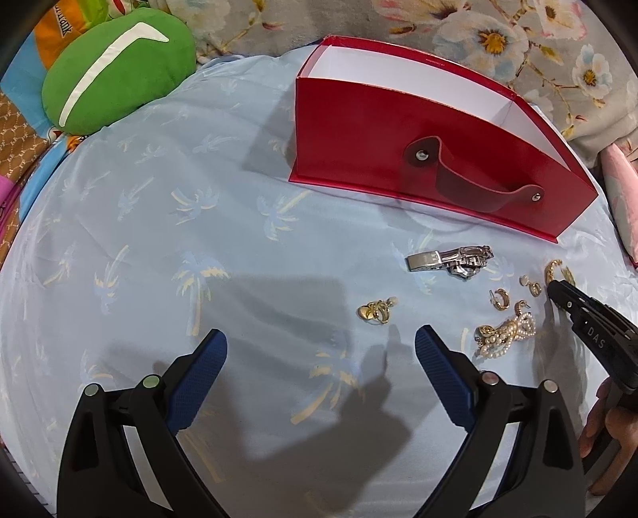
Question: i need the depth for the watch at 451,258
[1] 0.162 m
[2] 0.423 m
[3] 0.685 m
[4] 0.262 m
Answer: 1

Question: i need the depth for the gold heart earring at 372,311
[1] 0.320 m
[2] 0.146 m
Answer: 2

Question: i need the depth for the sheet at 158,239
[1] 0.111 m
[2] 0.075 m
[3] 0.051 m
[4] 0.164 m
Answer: 4

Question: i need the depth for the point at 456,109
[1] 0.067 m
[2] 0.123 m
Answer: 2

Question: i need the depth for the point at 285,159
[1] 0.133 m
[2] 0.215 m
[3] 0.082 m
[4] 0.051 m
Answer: 2

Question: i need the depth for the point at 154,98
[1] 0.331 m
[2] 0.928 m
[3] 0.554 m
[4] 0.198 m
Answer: 1

